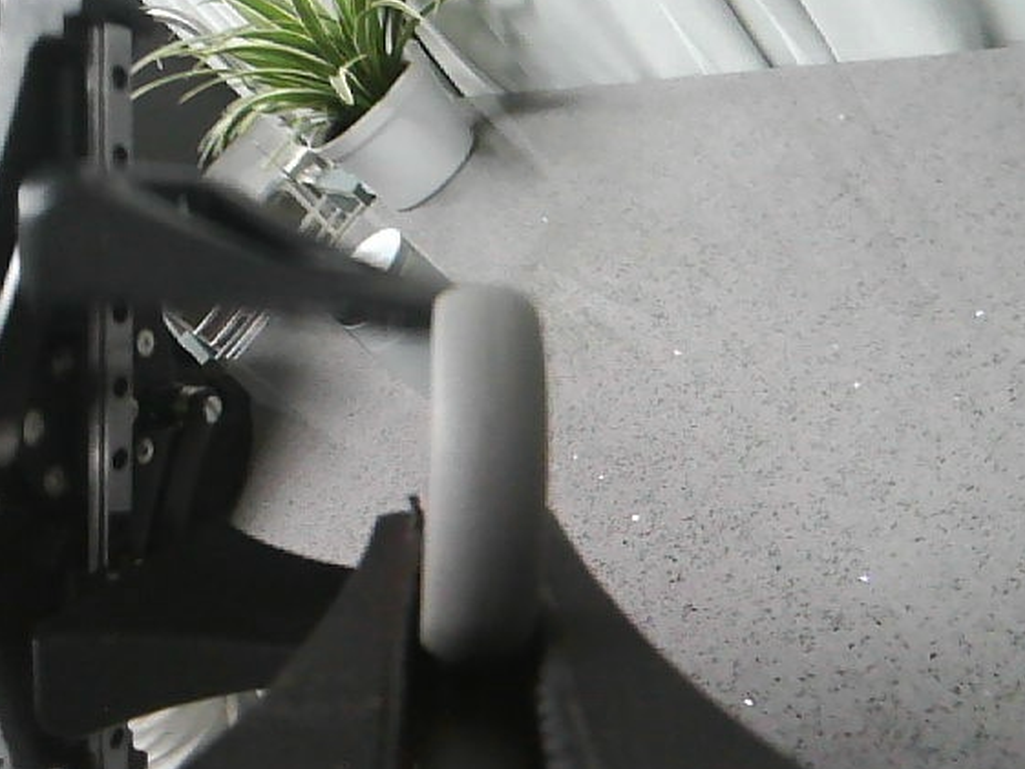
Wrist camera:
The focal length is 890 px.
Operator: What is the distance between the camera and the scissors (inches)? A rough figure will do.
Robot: Estimated at 3 inches.
